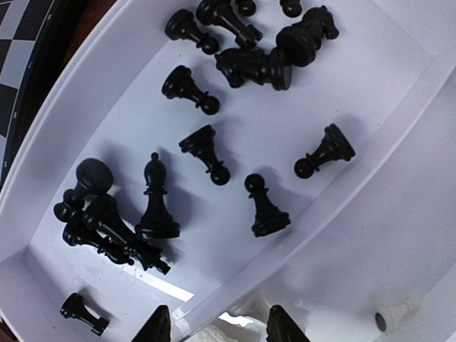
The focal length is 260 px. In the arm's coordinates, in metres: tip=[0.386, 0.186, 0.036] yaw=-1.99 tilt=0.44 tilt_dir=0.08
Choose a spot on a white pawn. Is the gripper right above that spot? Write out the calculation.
White pawn: pixel (389, 316)
Spot straight below the gripper: (220, 319)
Gap right in the picture ≈ 0.076 m
Gap up in the picture ≈ -0.009 m
Picture right, in the arm's axes = (cos(yaw), sin(yaw)) = (cos(-1.99), sin(-1.99)) = (-0.407, -0.913)
Picture up, in the arm's axes = (-sin(yaw), cos(yaw)) = (0.913, -0.407)
Move = gap right × picture right + gap up × picture up = 0.076 × (-0.407, -0.913) + (-0.009) × (0.913, -0.407) = (-0.039, -0.066) m
New position = tip + move = (0.386, 0.186) + (-0.039, -0.066) = (0.347, 0.120) m
Length of the move = √((-0.039)² + (-0.066)²) = 0.077 m
Lined up (within 0.02 m)? 0.077 ≥ 0.02, so no
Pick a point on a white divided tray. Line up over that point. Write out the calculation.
White divided tray: pixel (372, 80)
Spot straight below the gripper: (220, 319)
Gap right in the picture ≈ 0.064 m
Gap up in the picture ≈ 0.097 m
Picture right, in the arm's axes = (cos(yaw), sin(yaw)) = (cos(-1.99), sin(-1.99)) = (-0.407, -0.913)
Picture up, in the arm's axes = (-sin(yaw), cos(yaw)) = (0.913, -0.407)
Move = gap right × picture right + gap up × picture up = 0.064 × (-0.407, -0.913) + 0.097 × (0.913, -0.407) = (0.063, -0.098) m
New position = tip + move = (0.386, 0.186) + (0.063, -0.098) = (0.449, 0.088) m
Length of the move = √(0.063² + (-0.098)²) = 0.117 m
Lined up already (within 0.02 m)? 0.117 ≥ 0.02, so no
